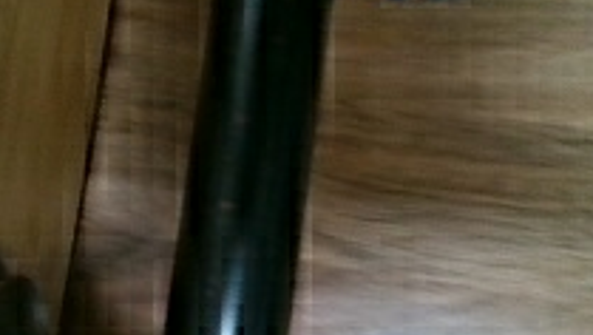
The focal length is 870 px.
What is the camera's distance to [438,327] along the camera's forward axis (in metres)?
0.204

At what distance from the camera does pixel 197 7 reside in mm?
231

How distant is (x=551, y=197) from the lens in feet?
0.682

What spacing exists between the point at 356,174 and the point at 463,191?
26 millimetres

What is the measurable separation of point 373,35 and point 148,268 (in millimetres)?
81

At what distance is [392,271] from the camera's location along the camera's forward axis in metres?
0.207

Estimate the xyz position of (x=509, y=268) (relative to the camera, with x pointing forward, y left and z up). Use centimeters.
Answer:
(20.6, -4.9, -2.3)

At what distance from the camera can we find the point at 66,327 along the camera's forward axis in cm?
21.6

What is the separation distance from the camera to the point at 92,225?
222mm

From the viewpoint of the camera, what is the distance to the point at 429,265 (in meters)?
0.207

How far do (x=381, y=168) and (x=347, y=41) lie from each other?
33 millimetres

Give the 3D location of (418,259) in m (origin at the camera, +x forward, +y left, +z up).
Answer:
(0.207, -0.029, -0.022)

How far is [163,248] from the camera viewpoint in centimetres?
21.9

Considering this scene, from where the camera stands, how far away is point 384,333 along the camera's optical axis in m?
0.205

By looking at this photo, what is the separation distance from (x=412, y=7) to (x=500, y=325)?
7.9cm

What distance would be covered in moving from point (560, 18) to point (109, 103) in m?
0.114

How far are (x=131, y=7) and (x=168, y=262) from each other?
6.9 cm

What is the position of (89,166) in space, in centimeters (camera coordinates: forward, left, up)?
(22.2, 5.3, 0.0)
